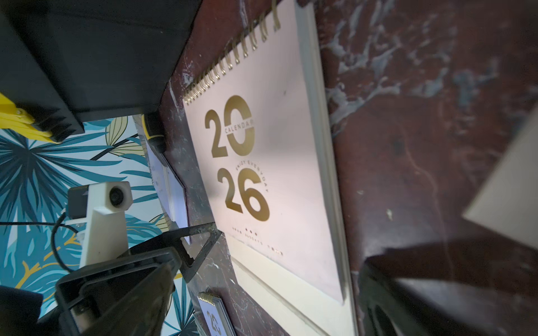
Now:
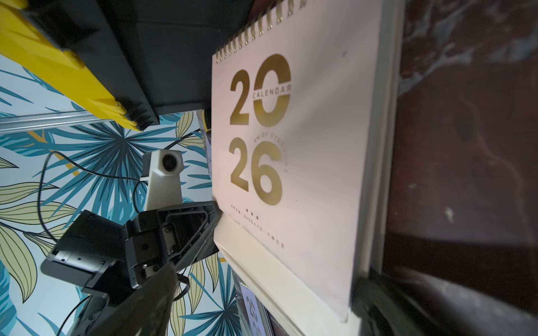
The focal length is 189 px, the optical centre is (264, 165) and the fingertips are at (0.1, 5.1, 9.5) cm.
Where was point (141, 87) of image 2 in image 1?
[57, 91]
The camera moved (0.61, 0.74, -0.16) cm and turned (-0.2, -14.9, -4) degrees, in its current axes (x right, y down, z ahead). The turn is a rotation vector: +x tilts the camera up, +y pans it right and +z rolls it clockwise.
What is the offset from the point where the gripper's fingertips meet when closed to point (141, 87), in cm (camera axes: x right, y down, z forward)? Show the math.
Same point in image 1: (57, 91)
Lens distortion: small
With the camera's turn undone = (57, 91) rotated by (0.2, 14.9, 4) degrees = (147, 95)
Disparity in y = 95 - 87 = 8 px, too small to triangulate
Depth by eye: about 21.8 cm
Right of the camera: about -14.1 cm
Down from the camera: about -8.4 cm
From the fingertips = (right, down, depth) - fingertips = (-14.1, -8.4, 21.8) - (0.1, 5.1, 9.5) = (-14.2, -13.5, 12.3) cm
Is that point where the fingertips would close? no
